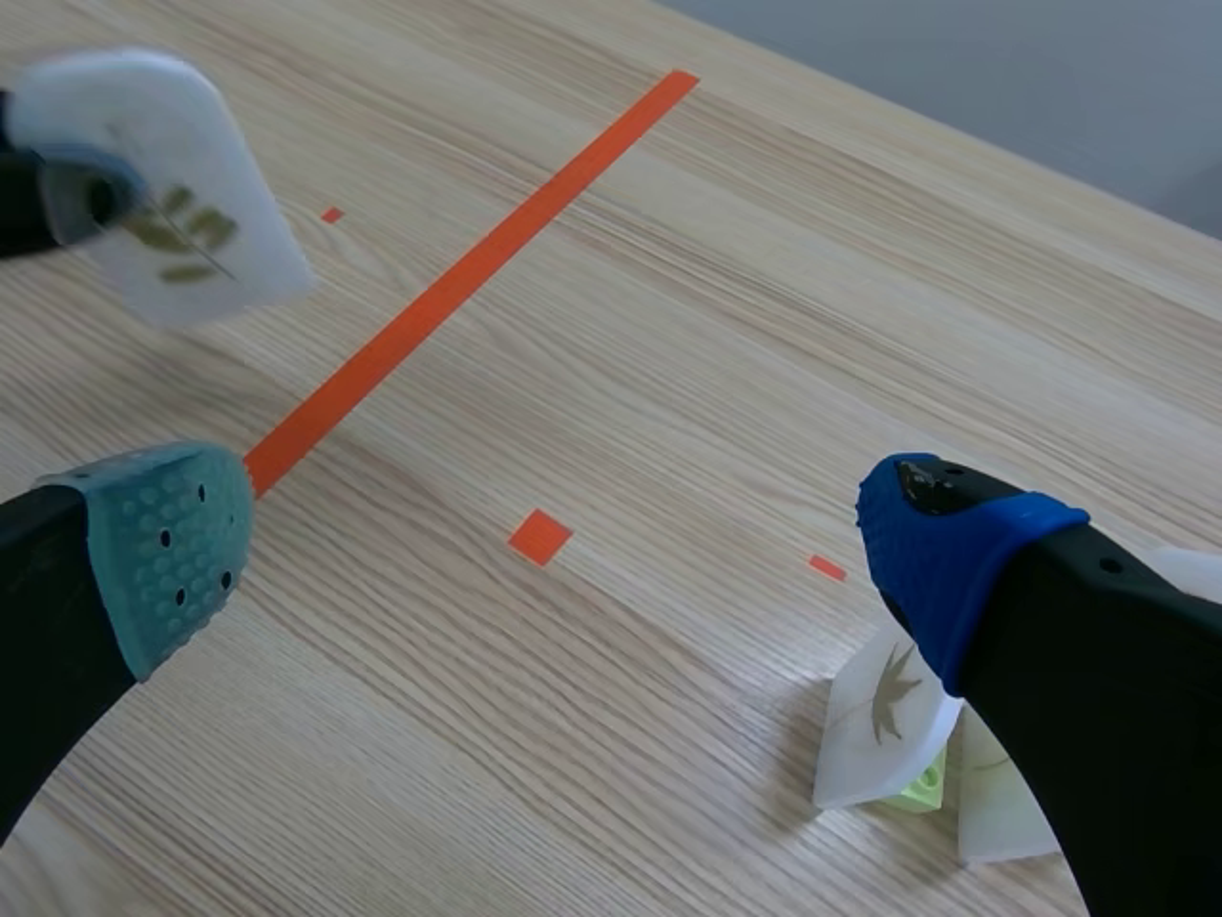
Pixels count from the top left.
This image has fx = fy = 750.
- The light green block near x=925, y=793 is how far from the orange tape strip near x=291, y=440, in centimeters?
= 28.6
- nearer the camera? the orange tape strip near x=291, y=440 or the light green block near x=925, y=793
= light green block
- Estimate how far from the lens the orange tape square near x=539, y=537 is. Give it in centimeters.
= 31.3
